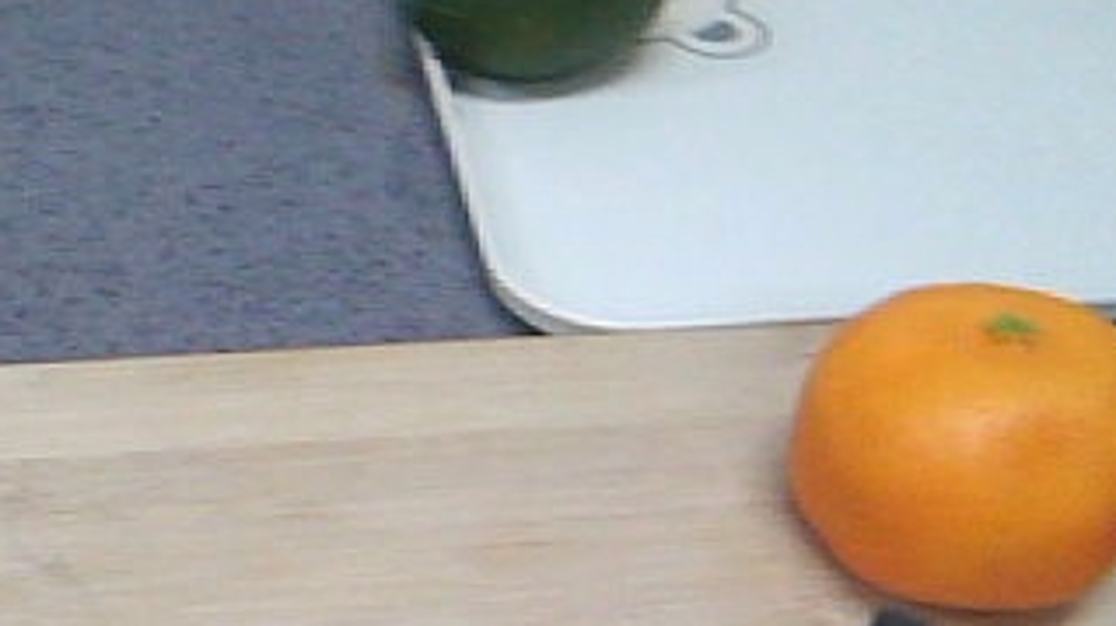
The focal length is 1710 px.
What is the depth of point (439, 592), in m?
0.364
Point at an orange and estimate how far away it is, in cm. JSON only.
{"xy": [977, 452], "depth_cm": 33.7}
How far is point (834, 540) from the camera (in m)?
0.363
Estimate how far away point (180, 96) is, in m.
0.537
